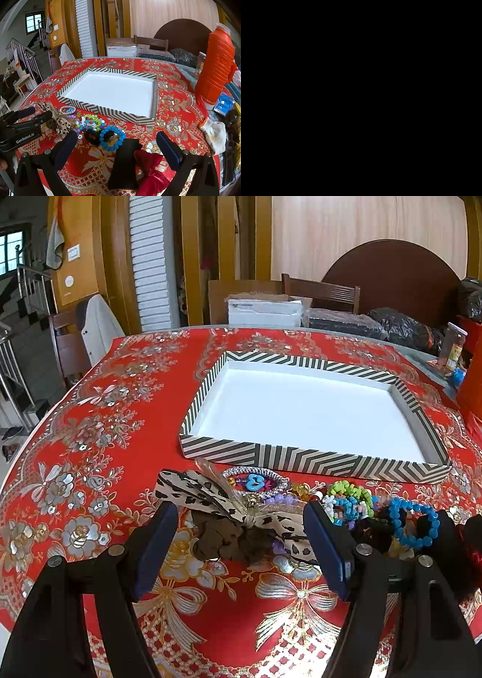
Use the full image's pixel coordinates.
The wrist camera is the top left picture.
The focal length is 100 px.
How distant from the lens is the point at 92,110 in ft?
0.832

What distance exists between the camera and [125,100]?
0.990 ft

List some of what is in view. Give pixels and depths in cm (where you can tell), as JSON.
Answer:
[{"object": "black bow", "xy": [125, 162], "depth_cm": 13.6}, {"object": "orange thermos", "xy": [216, 68]}, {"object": "leopard-print bow", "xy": [61, 123], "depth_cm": 19.1}, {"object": "white glove", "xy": [215, 134]}, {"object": "blue bead bracelet", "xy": [113, 139]}]

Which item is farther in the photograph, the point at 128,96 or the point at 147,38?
the point at 147,38

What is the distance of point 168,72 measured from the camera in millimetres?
490

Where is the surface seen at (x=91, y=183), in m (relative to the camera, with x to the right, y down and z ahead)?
(-0.055, 0.165, 0.121)

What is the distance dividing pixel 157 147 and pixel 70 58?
1.345 meters

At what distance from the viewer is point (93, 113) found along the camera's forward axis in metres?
0.264

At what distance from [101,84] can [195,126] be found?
377 mm

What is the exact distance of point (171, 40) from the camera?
90.3 cm

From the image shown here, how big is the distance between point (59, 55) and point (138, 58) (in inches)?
44.56

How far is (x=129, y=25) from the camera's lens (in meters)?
0.877

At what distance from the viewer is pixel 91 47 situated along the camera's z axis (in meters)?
1.133

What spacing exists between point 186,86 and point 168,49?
2.745 ft

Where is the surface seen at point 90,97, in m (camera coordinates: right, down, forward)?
(-0.104, -0.003, 0.318)

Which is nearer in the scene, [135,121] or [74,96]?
[135,121]

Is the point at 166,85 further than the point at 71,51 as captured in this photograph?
No

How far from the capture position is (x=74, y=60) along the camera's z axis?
67.0cm
